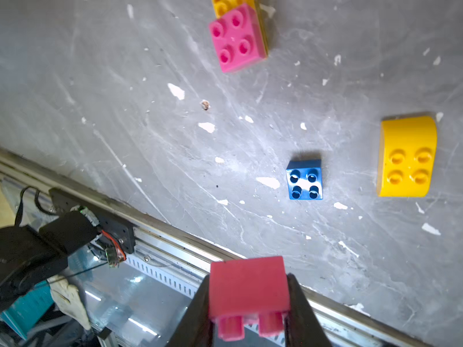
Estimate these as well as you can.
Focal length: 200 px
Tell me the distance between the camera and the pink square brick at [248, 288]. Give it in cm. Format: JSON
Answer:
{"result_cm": 7.5}
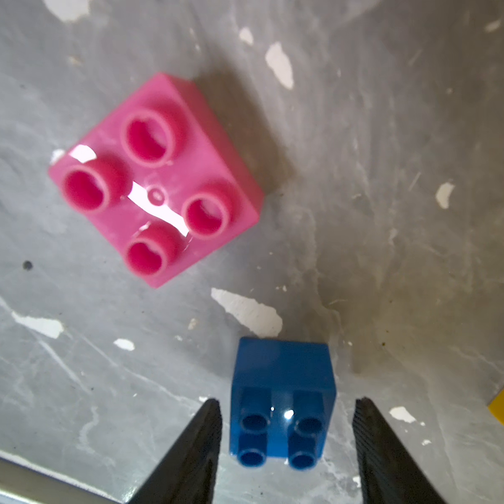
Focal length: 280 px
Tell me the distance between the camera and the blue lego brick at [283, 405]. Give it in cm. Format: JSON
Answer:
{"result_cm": 8.9}
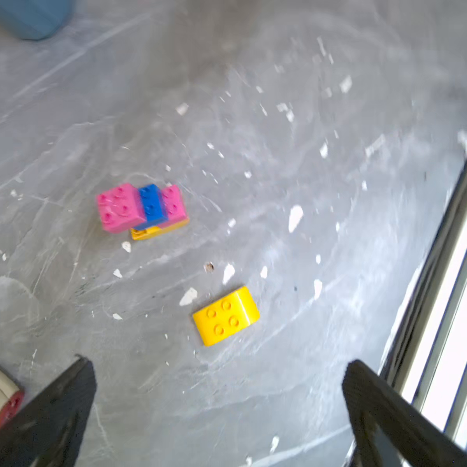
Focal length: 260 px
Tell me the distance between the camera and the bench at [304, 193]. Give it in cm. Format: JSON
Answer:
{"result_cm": 28.3}
